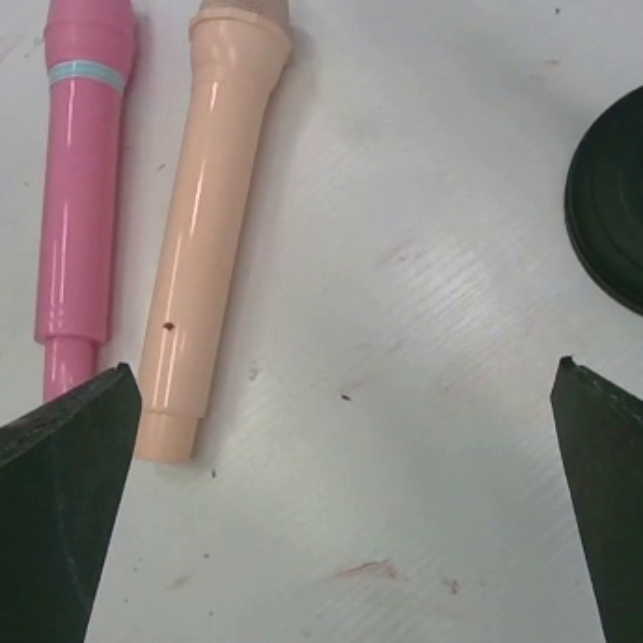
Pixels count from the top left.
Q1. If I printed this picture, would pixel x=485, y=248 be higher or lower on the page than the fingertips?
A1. higher

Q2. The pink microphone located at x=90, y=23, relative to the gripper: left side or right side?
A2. left

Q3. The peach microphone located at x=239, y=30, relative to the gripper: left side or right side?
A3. left

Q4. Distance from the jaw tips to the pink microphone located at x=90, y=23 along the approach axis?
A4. 26.2 cm

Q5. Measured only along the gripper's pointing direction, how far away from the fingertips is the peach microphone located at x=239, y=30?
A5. 22.7 cm

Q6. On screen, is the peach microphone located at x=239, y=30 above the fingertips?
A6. yes

